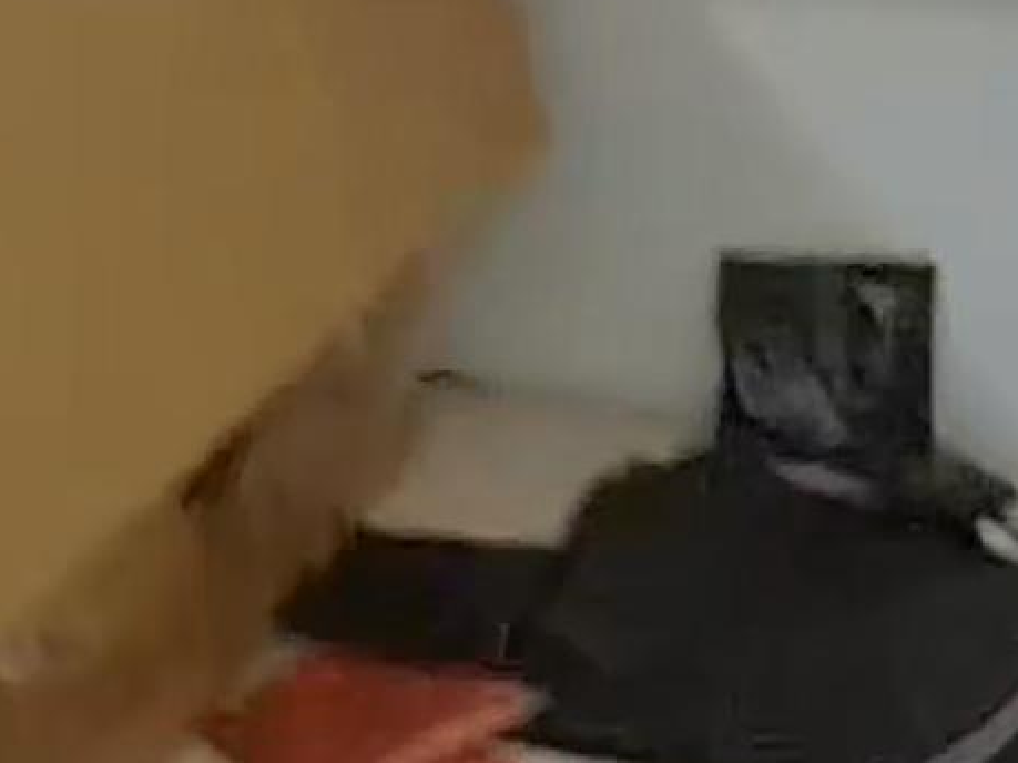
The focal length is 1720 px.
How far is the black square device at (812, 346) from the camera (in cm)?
103.6
